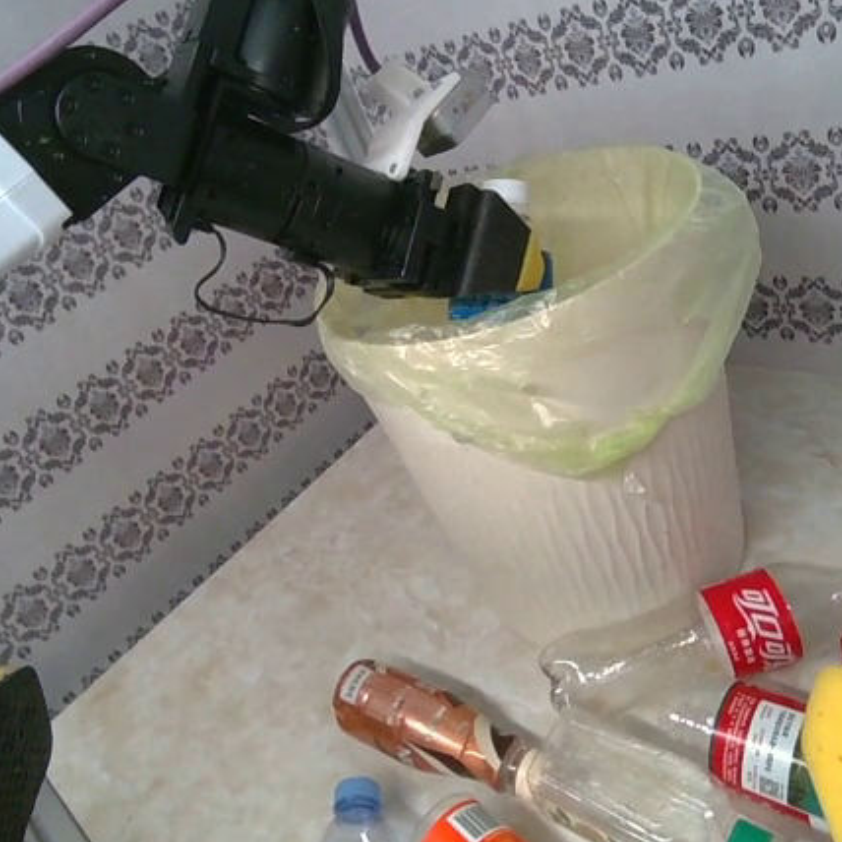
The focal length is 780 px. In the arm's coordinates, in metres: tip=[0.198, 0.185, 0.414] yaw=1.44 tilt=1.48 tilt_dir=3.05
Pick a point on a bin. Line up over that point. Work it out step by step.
Bin: at (579, 504)
Spot straight below the gripper: below the image
Gap right in the image ≈ 0.013 m
Gap up in the image ≈ 0.316 m
Image right, in the arm's axes = (cos(yaw), sin(yaw)) = (cos(1.44), sin(1.44)) = (0.130, 0.991)
Image up, in the arm's axes = (-sin(yaw), cos(yaw)) = (-0.991, 0.130)
Move = gap right * image right + gap up * image up = 0.013 * (0.130, 0.991) + 0.316 * (-0.991, 0.130) = (-0.311, 0.054) m
Goal = tip + move = (0.198, 0.185) + (-0.311, 0.054) = (-0.113, 0.239) m
Length of the move = sqrt((-0.311)^2 + 0.054^2) = 0.316 m
Lined up to begin with (within 0.02 m)? 0.316 >= 0.02, so no
